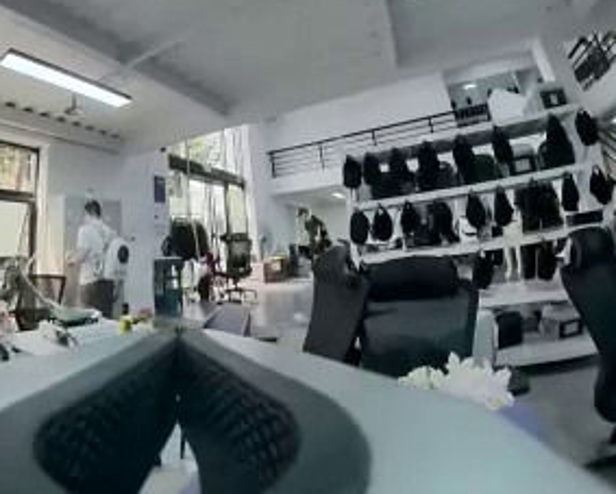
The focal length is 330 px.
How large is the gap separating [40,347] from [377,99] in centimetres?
705.3

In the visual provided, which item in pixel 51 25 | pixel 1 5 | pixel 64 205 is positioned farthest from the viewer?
pixel 64 205

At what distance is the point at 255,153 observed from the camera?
5614 mm

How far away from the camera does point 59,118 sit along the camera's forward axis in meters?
3.04

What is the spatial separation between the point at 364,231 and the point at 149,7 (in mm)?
2348

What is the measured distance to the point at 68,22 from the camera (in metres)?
1.49

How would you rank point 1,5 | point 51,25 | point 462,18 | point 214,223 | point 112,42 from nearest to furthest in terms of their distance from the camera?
point 1,5, point 51,25, point 112,42, point 462,18, point 214,223

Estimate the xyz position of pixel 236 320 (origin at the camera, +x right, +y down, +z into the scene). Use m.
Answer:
(-0.425, 0.470, 2.055)

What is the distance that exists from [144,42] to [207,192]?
10.119ft

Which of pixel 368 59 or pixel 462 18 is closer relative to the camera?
pixel 462 18

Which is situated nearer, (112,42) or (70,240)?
(112,42)

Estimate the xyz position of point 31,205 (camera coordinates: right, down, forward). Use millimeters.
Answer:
(-3450, -386, 3174)

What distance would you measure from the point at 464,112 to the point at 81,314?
910.3cm

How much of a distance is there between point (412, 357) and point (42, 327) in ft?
5.74

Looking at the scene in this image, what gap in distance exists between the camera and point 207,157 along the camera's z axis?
485.9 centimetres

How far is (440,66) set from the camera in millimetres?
3007

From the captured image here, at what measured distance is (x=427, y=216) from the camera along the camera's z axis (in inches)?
102.75

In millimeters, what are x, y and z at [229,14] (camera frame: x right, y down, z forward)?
(-471, -1698, 1993)

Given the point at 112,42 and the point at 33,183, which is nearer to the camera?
the point at 112,42

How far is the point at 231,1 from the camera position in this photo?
6.145 feet

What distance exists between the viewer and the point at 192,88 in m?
2.91

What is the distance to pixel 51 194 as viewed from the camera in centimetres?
313.5

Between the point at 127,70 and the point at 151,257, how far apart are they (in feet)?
8.97
